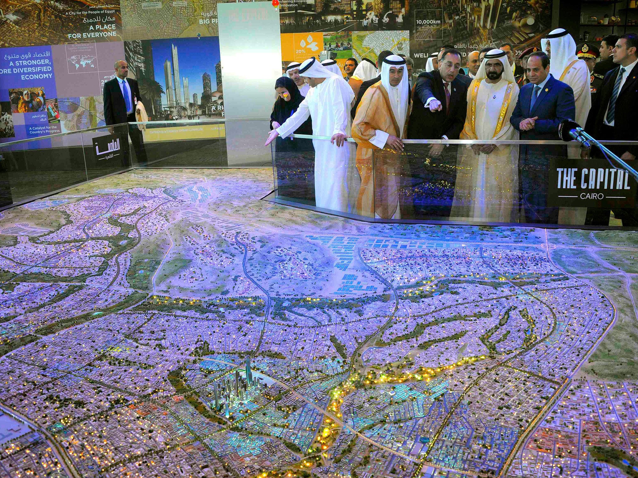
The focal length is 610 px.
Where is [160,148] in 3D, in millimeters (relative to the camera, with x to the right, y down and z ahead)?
(-2326, -1324, 8945)

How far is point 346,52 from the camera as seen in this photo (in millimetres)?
9531

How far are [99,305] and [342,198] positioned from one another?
2.49 meters

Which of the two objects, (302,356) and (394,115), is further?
(394,115)

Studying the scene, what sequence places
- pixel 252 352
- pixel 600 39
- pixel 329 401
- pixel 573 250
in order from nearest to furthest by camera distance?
pixel 329 401 → pixel 252 352 → pixel 573 250 → pixel 600 39

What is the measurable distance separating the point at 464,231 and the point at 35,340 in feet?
10.5

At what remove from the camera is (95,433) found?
2.33 metres

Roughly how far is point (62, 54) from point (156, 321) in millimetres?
8400

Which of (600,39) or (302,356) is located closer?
(302,356)

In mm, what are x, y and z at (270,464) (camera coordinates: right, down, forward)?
(-168, 782, 2111)

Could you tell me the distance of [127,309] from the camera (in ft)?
11.9

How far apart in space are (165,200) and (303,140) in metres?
1.83

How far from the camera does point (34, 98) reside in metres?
10.4

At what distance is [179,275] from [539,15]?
295 inches

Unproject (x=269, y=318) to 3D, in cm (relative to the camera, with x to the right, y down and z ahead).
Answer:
(-28, 45, 342)

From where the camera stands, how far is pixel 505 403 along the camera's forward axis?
2445mm

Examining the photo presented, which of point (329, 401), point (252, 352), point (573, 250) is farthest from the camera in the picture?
point (573, 250)

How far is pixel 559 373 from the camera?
2.67 meters

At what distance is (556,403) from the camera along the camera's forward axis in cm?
243

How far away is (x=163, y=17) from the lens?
9.90 metres

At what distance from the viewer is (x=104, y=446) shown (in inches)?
88.4

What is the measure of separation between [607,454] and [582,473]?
0.16 meters

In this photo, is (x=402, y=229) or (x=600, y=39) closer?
(x=402, y=229)
